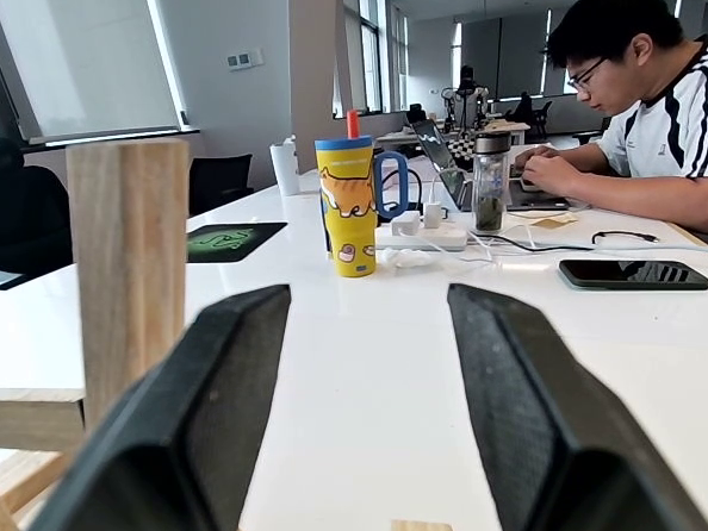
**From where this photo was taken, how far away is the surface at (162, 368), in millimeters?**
Roughly 60 millimeters.

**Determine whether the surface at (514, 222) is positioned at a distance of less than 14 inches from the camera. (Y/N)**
N.

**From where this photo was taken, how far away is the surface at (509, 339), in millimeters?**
Roughly 63 millimeters.

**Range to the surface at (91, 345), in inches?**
Roughly 5.0 inches.

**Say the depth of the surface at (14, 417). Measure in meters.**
Roughly 0.151 meters.

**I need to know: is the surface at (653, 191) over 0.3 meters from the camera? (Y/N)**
Y.

